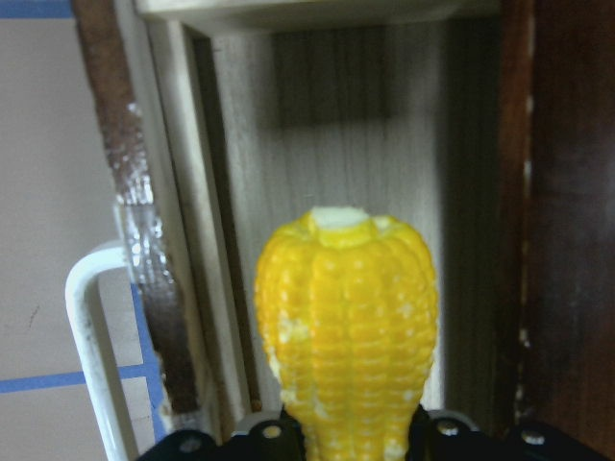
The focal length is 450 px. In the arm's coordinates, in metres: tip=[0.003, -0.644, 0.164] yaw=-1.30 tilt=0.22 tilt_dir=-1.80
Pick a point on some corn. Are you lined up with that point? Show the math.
Corn: pixel (346, 327)
Spot straight below the gripper: (283, 262)
Gap right in the image ≈ -0.012 m (measured parallel to the ground, though from here the point appears right of the landing spot)
Gap up in the image ≈ 0.048 m (measured parallel to the ground, though from here the point appears below the landing spot)
Image right, in the arm's axes = (cos(yaw), sin(yaw)) = (cos(-1.30), sin(-1.30)) = (0.267, -0.964)
Image up, in the arm's axes = (-sin(yaw), cos(yaw)) = (0.964, 0.267)
Move = gap right * image right + gap up * image up = -0.012 * (0.267, -0.964) + 0.048 * (0.964, 0.267) = (0.043, 0.024) m
Goal = tip + move = (0.003, -0.644) + (0.043, 0.024) = (0.046, -0.620) m
Distance to move = sqrt(0.043^2 + 0.024^2) = 0.049 m
Lined up (within 0.02 m)? 0.049 >= 0.02, so no
